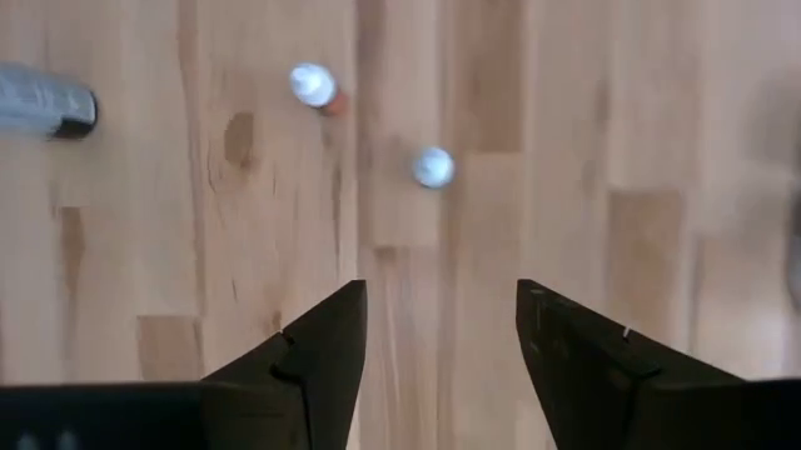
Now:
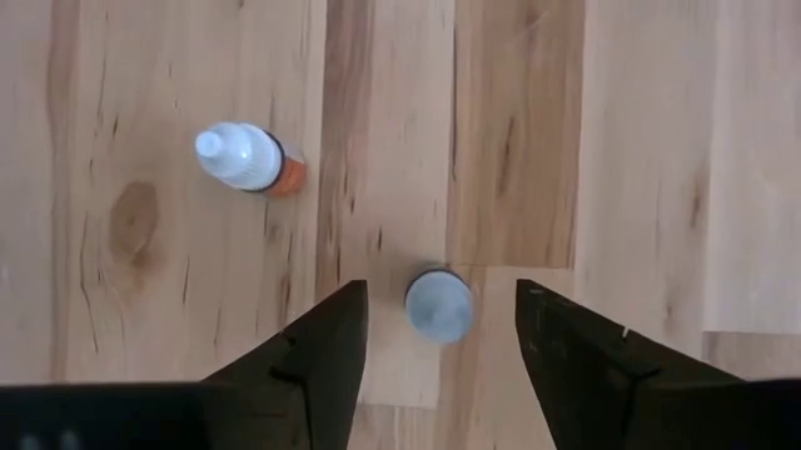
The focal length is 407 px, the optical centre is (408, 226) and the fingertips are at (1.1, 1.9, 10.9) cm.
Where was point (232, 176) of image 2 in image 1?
[306, 95]
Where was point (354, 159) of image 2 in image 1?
[378, 88]
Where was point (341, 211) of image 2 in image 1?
[371, 123]
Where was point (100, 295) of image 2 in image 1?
[222, 188]
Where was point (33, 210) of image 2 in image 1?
[176, 135]
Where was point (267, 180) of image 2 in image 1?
[326, 100]
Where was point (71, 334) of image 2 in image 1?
[206, 215]
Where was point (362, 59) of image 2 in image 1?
[379, 23]
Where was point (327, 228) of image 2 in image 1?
[362, 134]
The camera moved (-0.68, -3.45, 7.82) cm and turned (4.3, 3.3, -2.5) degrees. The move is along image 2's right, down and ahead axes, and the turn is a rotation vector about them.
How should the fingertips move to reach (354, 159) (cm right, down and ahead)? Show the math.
Match in image 1: (378, 88)
Lens distortion: small
Without the rotation = (378, 88) rotated by (-4.3, -3.3, 2.5) degrees = (361, 119)
Shift in y = 119 - 159 = -40 px
Pixels from centre = 119 - 226 = -107 px
Depth = (focal length * move down - pixels from centre * move ahead) / shift = (407 * (-3.45) - (-107) * 7.82) / (-40) = (-1404.15 - (-836.74)) / (-40) = -567.41 / (-40) = 14.2 cm
Right of the camera = (x - centre x) * depth / focal length = (354 - 408) * 14.2 / 407 = -1.9 cm
Down from the camera = (y - centre y) * depth / focal length = (159 - 226) * 14.2 / 407 = -2.3 cm
From the fingertips = (right, down, depth) - fingertips = (-1.9, -2.3, 14.2) - (1.1, 1.9, 10.9) = (-3.0, -4.2, 3.3) cm
Between the fingers? no
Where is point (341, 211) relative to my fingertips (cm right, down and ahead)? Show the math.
Match in image 1: (371, 123)
Lens distortion: small
Without the rotation = (371, 123) rotated by (-4.3, -3.3, 2.5) degrees = (352, 152)
Shift in y = 152 - 211 = -59 px
Pixels from centre = 152 - 226 = -74 px
Depth = (focal length * move down - pixels from centre * move ahead) / shift = (407 * (-3.45) - (-74) * 7.82) / (-59) = (-1404.15 - (-578.68)) / (-59) = -825.47 / (-59) = 14.0 cm
Right of the camera = (x - centre x) * depth / focal length = (341 - 408) * 14.0 / 407 = -2.3 cm
Down from the camera = (y - centre y) * depth / focal length = (211 - 226) * 14.0 / 407 = -0.5 cm
From the fingertips = (right, down, depth) - fingertips = (-2.3, -0.5, 14.0) - (1.1, 1.9, 10.9) = (-3.4, -2.4, 3.1) cm
Between the fingers? no
